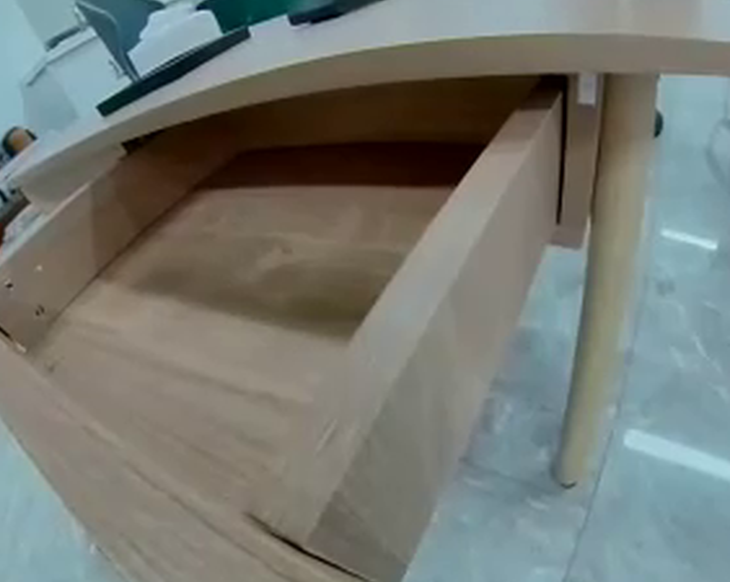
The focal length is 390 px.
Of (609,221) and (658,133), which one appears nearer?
(609,221)

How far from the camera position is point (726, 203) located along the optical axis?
2.333 feet

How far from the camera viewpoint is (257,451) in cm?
12.5

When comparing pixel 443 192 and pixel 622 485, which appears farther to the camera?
pixel 622 485

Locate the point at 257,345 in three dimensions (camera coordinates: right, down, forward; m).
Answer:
(-0.044, 0.021, 0.157)

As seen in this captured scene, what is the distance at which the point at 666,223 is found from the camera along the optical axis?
0.695m

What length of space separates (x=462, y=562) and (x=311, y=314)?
0.378 metres

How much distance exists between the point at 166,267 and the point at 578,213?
0.238 meters

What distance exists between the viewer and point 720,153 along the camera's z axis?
867mm

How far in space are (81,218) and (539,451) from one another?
0.517 meters

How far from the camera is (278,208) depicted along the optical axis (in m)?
0.233

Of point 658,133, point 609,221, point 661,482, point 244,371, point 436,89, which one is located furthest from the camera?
point 658,133

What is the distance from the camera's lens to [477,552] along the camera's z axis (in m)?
0.364

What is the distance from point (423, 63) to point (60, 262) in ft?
0.769

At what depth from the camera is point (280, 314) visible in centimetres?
16.5

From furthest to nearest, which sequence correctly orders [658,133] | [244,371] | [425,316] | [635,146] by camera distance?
[658,133] → [635,146] → [244,371] → [425,316]

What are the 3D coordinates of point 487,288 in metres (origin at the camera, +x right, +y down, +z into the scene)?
(0.036, -0.002, 0.113)

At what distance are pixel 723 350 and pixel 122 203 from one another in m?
0.748

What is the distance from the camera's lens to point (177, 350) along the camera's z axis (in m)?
0.165

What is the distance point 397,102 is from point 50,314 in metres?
0.280

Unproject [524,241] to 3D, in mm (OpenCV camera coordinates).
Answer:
(56, -19, 135)

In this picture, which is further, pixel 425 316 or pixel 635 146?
pixel 635 146

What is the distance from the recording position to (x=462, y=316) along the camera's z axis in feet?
0.332
